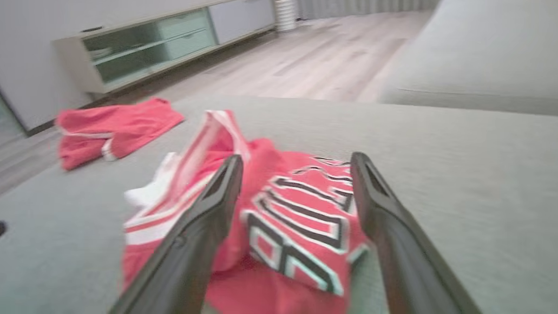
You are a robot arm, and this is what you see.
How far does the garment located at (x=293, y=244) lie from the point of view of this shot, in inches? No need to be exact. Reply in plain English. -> The garment located at (x=293, y=244) appears at a camera distance of 5 in.
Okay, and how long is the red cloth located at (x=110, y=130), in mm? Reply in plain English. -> In the real world, the longest dimension of the red cloth located at (x=110, y=130) is about 176 mm.
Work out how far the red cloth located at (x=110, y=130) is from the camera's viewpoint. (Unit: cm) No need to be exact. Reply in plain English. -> The red cloth located at (x=110, y=130) sits 39 cm from the camera.
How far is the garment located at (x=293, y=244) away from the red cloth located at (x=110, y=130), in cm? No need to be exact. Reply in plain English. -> Measured in 3D, the distance from the garment located at (x=293, y=244) to the red cloth located at (x=110, y=130) is 37 cm.
